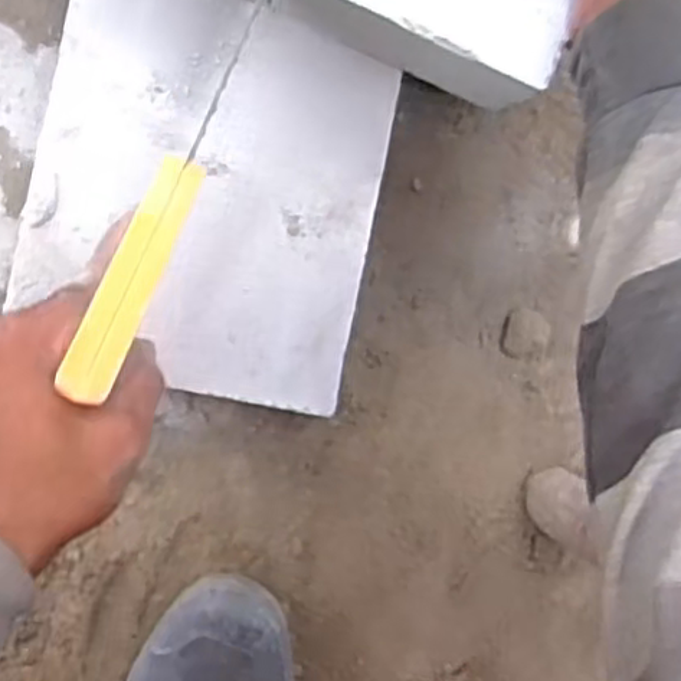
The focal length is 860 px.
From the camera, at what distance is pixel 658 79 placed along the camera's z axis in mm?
371

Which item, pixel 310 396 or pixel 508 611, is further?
pixel 508 611

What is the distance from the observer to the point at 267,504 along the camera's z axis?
0.570m

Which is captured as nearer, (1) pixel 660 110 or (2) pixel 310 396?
(1) pixel 660 110

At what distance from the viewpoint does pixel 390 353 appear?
595mm

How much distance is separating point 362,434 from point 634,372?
11.21 inches

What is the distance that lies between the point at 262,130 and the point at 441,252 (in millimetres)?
175

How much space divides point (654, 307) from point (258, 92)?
258 millimetres

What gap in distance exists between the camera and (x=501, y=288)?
2.022 ft

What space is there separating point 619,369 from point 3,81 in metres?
0.418

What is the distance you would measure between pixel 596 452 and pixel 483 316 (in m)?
0.284

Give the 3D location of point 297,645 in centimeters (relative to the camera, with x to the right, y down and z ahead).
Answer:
(-3.0, 19.5, 58.0)

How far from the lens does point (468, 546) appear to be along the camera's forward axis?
594 millimetres

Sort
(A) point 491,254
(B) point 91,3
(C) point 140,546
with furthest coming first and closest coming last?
(A) point 491,254, (C) point 140,546, (B) point 91,3

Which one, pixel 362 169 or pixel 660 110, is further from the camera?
pixel 362 169

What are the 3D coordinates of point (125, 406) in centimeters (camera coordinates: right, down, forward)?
(-8.5, 2.6, 33.4)

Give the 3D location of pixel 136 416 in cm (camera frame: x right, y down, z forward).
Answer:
(-8.1, 3.0, 33.4)

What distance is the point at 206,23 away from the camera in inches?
18.45

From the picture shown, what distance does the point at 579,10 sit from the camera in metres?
0.427

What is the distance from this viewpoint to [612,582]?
0.996 feet

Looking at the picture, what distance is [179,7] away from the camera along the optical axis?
1.527 ft

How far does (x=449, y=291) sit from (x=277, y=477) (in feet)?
0.572

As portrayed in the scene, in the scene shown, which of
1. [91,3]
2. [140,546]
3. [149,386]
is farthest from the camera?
[140,546]
